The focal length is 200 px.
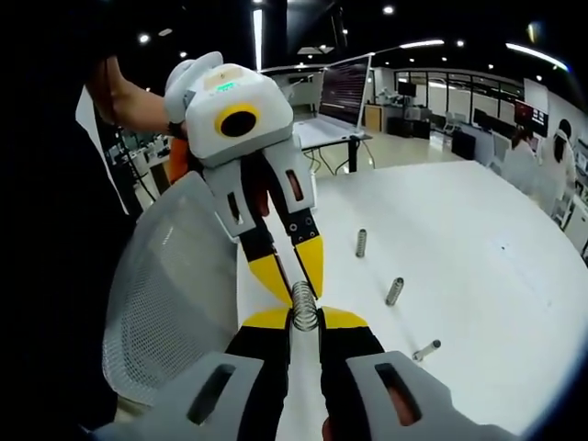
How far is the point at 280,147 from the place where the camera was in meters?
0.15

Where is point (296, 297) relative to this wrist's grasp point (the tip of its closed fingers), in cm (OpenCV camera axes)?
(-0.8, -1.0, 0.7)

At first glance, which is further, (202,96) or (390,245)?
(390,245)

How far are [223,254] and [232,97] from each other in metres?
0.35

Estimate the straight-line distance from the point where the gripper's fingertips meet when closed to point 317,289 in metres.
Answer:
0.02

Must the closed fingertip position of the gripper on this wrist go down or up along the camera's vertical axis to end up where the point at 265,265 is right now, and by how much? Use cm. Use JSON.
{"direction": "up", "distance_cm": 3.1}

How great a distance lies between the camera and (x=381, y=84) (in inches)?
172.73

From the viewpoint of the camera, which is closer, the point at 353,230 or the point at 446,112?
the point at 353,230

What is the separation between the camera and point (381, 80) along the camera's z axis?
4.32 metres

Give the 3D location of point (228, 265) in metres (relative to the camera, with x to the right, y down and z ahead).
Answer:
(-0.151, 0.086, 0.378)

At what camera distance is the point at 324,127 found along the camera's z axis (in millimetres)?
598

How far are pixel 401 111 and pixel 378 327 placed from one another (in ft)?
17.58

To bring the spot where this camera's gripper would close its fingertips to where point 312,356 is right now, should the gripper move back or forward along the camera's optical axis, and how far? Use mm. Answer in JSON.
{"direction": "forward", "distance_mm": 86}

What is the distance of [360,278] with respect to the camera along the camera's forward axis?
0.30m

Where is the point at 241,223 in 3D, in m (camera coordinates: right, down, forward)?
(-0.046, -0.001, 0.143)

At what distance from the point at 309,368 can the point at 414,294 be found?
195 millimetres

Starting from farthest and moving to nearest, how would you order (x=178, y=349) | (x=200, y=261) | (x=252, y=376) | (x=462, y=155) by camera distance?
(x=462, y=155) > (x=200, y=261) > (x=178, y=349) > (x=252, y=376)

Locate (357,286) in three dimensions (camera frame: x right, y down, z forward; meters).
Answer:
(0.090, 0.099, 0.292)

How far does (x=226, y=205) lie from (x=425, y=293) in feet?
1.02

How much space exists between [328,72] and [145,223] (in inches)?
30.32

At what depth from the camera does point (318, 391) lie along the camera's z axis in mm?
170

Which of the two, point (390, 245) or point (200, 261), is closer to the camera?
point (200, 261)

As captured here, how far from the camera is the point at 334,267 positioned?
329 mm

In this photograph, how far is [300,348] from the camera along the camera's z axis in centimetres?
22.2

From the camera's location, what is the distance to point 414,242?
0.35 m

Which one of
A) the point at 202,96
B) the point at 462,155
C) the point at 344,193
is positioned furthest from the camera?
the point at 462,155

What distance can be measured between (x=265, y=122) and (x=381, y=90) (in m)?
6.29
